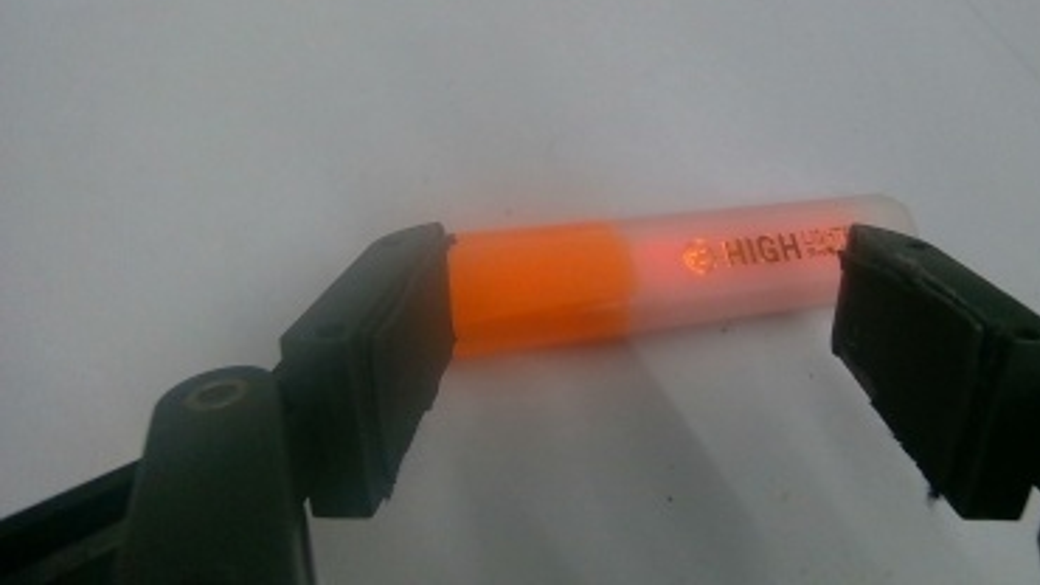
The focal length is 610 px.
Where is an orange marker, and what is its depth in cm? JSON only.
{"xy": [633, 277], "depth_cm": 12.3}
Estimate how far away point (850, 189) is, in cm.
16.8
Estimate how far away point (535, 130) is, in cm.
14.8
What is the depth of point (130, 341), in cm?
10.9
